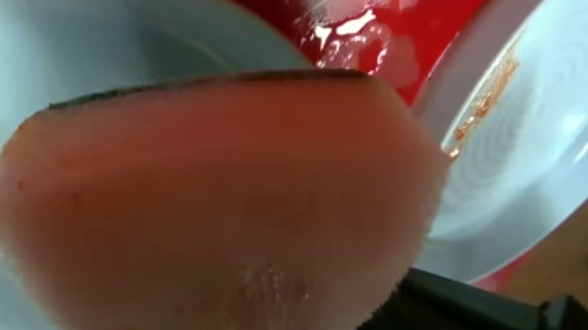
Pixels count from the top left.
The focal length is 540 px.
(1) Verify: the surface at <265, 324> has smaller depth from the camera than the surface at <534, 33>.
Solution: yes
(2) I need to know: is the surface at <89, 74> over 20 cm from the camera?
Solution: no
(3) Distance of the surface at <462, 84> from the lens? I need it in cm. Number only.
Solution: 17.8
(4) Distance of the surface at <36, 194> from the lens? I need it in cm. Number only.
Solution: 7.2
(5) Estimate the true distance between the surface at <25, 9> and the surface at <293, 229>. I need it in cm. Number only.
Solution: 6.0
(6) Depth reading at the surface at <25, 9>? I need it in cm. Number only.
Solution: 8.9
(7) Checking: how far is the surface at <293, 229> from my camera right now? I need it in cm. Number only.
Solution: 7.9
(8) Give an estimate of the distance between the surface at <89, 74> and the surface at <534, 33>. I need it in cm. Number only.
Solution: 16.7
